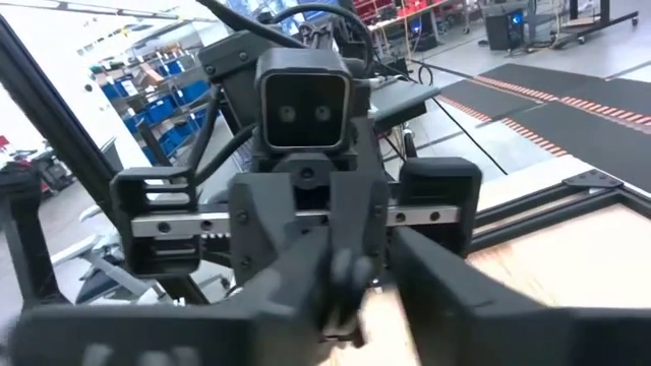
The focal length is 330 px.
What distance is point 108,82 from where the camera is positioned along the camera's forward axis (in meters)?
4.254

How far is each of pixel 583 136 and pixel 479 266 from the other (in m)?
2.337

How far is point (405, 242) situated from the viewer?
9.1 centimetres

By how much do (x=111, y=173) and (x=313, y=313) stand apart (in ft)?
1.640

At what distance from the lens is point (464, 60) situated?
499.1cm

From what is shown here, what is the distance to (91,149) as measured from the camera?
44.6 cm

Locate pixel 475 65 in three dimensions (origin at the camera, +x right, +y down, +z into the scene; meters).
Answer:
(2.087, -1.669, 4.574)

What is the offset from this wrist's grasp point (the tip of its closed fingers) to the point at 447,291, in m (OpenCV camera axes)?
(0.014, 0.003, -0.042)

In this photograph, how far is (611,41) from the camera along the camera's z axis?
358.5 centimetres

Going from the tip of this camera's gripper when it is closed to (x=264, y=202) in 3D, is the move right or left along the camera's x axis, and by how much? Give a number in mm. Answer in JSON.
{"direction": "left", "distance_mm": 39}

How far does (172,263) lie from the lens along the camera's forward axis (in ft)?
0.593

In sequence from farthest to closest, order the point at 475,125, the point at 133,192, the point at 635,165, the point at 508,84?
the point at 508,84
the point at 475,125
the point at 635,165
the point at 133,192

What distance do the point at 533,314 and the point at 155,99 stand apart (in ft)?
17.455

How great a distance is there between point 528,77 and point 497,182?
3.579m

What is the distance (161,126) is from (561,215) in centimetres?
508.8

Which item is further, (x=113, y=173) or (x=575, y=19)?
(x=575, y=19)

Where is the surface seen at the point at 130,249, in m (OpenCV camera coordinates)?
(-0.101, 0.034, 0.167)

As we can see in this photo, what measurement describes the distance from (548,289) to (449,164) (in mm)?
391

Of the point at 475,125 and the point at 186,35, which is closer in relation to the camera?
the point at 475,125

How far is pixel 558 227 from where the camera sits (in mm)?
534

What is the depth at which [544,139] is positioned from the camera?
2.367 meters

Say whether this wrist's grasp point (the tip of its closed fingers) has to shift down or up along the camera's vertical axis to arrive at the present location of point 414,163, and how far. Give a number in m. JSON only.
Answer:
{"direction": "up", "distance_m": 0.031}

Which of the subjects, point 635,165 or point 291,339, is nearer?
point 291,339

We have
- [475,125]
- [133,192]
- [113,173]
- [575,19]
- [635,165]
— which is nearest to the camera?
[133,192]

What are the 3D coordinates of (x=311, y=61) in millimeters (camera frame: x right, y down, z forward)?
(-8, -65, 173)

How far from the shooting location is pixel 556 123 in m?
2.503

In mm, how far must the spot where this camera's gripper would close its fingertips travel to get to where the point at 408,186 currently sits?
89
